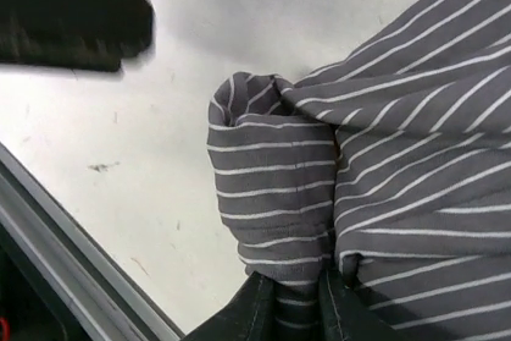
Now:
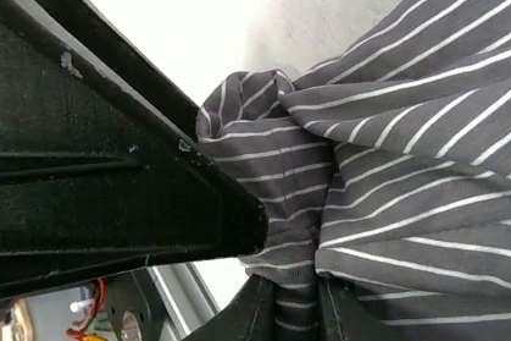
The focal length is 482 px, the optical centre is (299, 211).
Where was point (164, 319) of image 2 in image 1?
out of view
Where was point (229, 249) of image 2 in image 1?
moved
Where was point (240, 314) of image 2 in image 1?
on the gripper
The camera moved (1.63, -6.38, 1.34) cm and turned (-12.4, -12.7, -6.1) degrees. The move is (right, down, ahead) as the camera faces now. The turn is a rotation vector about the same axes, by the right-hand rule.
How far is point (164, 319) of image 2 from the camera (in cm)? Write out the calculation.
In image 1: out of view, so can't triangulate
Estimated depth ≈ 29.2 cm
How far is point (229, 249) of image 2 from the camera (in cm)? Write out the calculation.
In image 1: it moved, so can't triangulate
Estimated depth ≈ 11.9 cm
